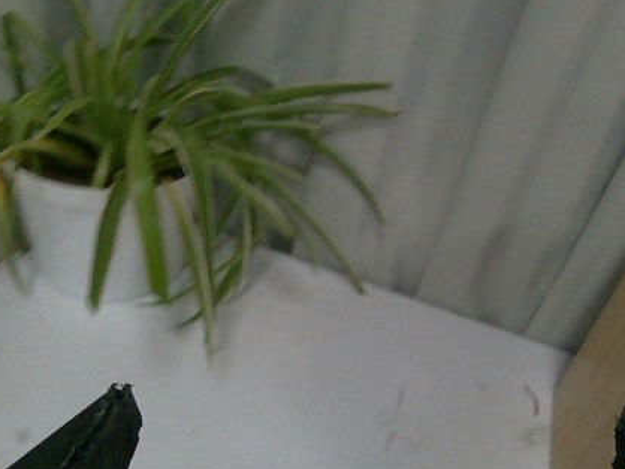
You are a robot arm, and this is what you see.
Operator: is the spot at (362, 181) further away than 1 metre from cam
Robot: no
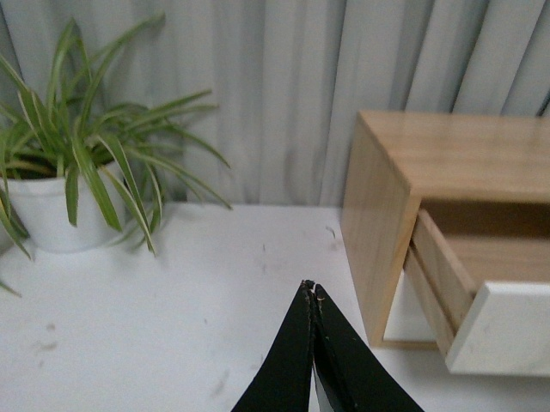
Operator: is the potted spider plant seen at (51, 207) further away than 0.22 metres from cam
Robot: yes
